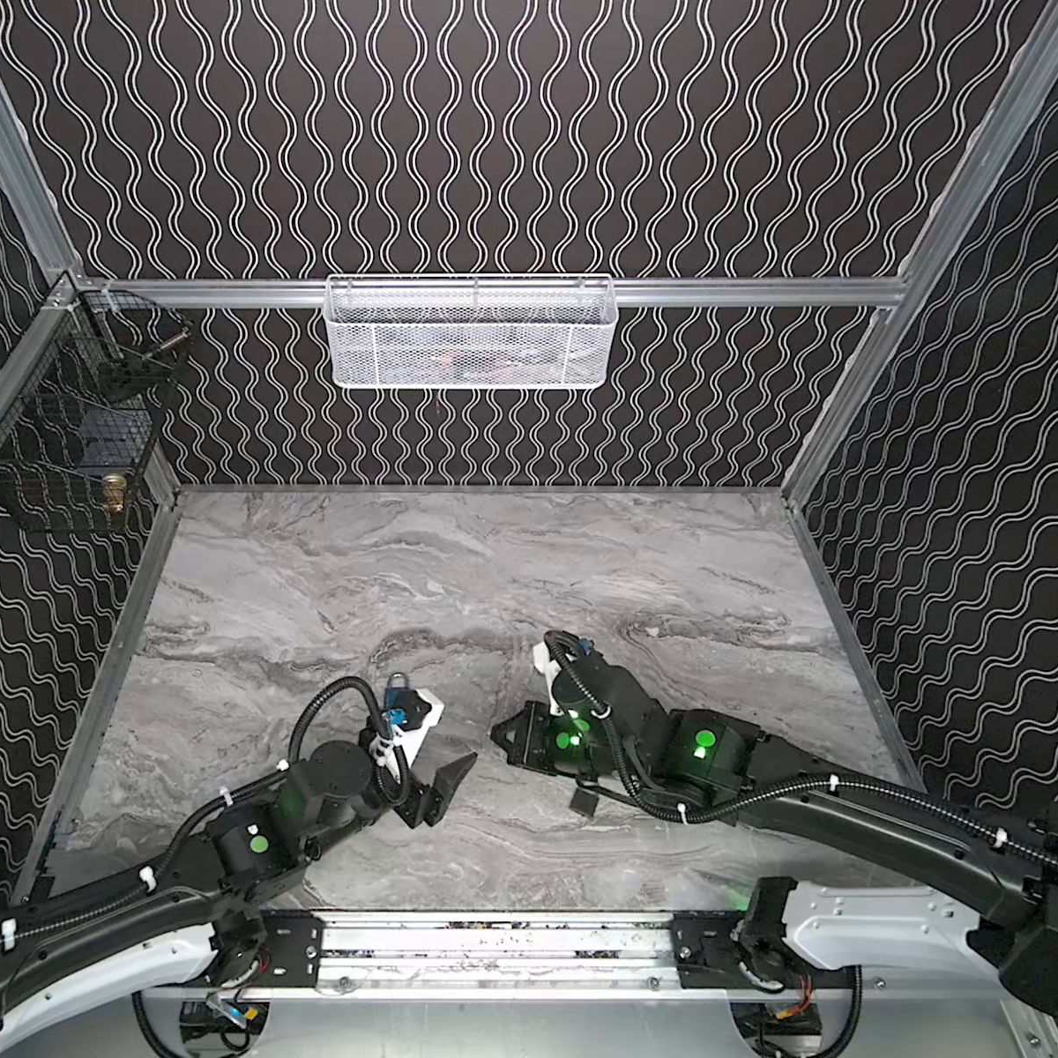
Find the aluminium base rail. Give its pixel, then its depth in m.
(508, 956), 0.769 m
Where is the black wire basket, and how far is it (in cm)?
(90, 392), 101.2 cm
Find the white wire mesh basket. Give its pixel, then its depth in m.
(427, 322), 0.605 m
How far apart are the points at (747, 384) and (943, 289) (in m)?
0.275
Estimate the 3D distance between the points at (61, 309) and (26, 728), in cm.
56.2
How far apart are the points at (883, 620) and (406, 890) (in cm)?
80.8
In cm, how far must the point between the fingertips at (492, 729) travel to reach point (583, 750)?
15.2
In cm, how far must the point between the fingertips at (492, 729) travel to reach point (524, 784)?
18.2
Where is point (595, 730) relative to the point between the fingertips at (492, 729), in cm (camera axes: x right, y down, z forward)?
7.5, -4.8, -18.8
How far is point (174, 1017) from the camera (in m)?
0.722
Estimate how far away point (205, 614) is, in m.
1.053
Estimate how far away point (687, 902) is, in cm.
79.8
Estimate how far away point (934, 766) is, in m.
0.909
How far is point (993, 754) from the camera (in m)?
0.797
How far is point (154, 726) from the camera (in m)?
0.934
